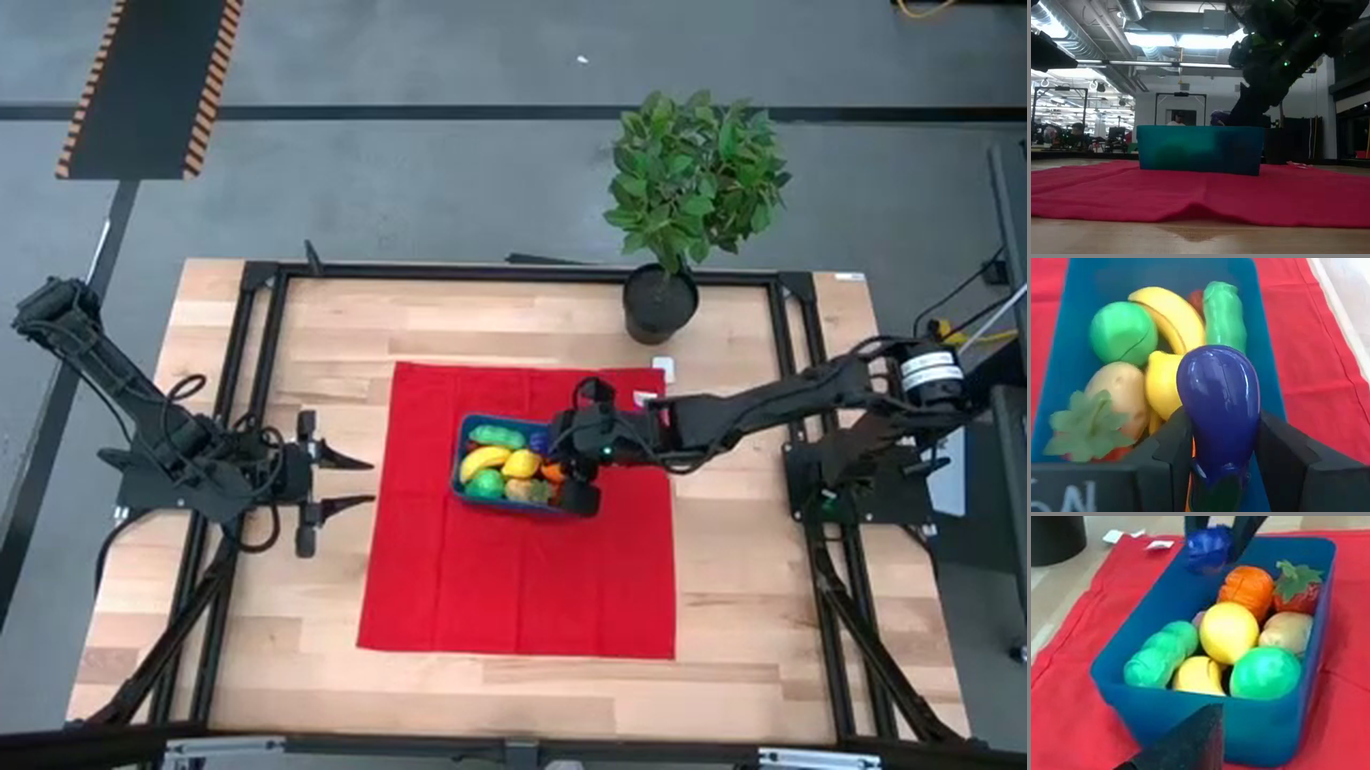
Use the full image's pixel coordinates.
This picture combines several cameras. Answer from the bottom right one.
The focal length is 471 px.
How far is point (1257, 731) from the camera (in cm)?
25.9
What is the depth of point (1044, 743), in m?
0.321
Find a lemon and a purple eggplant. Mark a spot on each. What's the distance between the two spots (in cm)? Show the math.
Lemon: at (1227, 631), depth ≈ 32.8 cm
Purple eggplant: at (1204, 550), depth ≈ 32.2 cm
Gap across the image ≈ 5.8 cm
Depth gap = 32.8 - 32.2 = 0.6 cm
Total distance = √(gap across the image² + depth gap²) = √(5.8² + 0.6²) = 5.8 cm
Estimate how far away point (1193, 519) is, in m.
0.343
